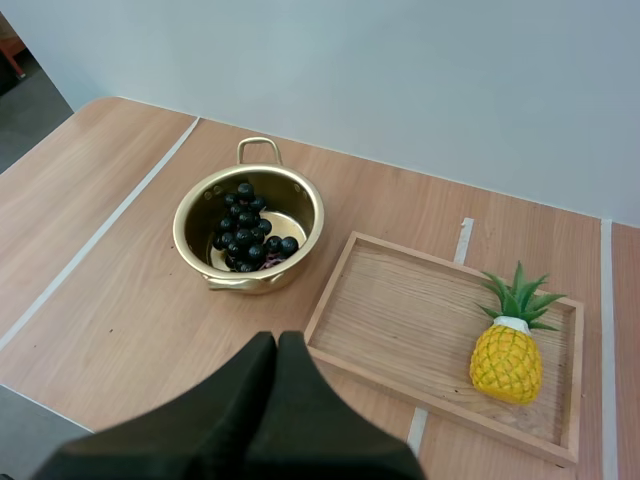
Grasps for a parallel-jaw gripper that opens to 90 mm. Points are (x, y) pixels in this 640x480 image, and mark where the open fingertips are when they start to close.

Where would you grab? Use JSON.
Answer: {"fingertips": [[472, 322], [549, 344]]}

